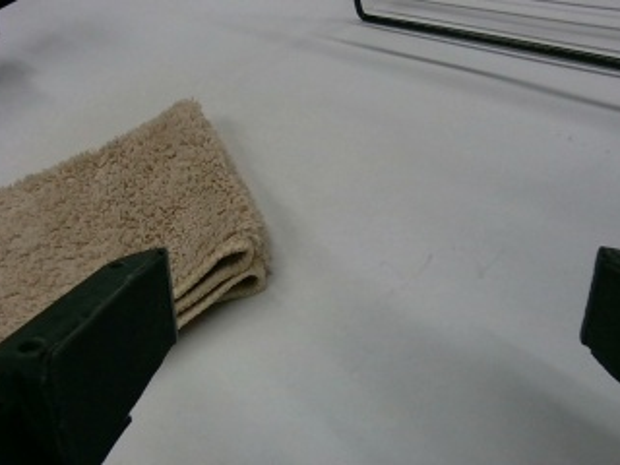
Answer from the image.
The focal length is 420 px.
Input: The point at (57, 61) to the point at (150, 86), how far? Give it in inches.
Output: About 5.3 inches.
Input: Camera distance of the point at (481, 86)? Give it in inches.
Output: About 8.0 inches.
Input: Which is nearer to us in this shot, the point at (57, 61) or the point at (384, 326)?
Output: The point at (384, 326).
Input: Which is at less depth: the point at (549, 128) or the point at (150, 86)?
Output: The point at (549, 128).
